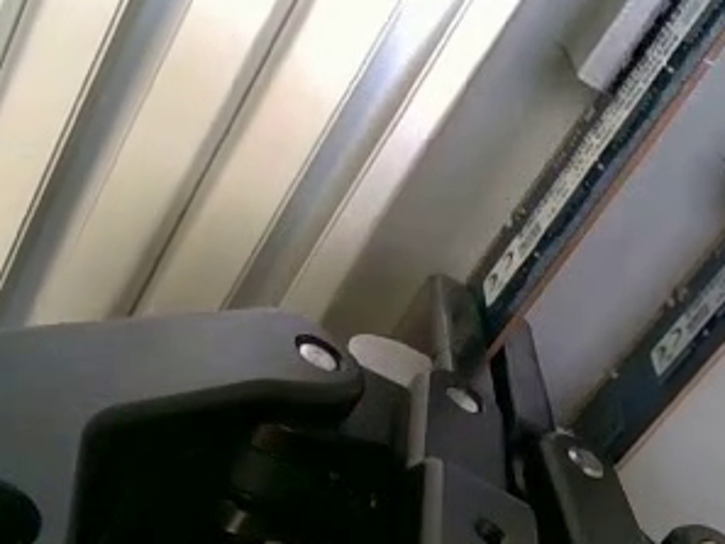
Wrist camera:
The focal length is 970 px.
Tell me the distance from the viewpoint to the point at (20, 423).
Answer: 7.6 centimetres
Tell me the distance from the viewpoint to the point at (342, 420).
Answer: 10.9 centimetres
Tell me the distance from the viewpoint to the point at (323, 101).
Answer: 17.1 centimetres
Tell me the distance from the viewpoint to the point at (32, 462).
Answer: 7.3 centimetres
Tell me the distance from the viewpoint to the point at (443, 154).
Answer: 17.0 centimetres
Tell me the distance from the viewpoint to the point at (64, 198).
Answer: 18.4 centimetres
